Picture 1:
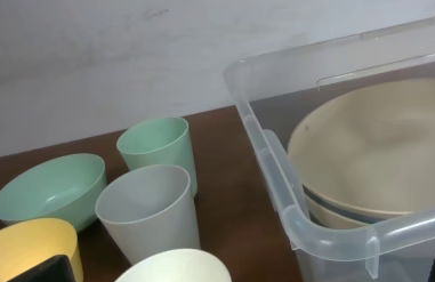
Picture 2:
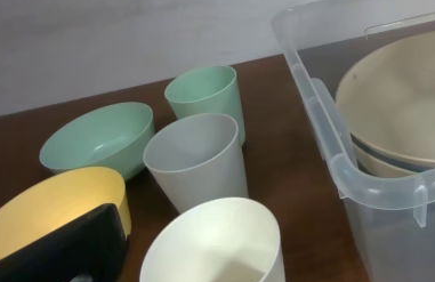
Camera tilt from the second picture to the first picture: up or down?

up

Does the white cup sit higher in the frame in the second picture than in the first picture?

yes

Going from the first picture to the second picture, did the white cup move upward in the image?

yes

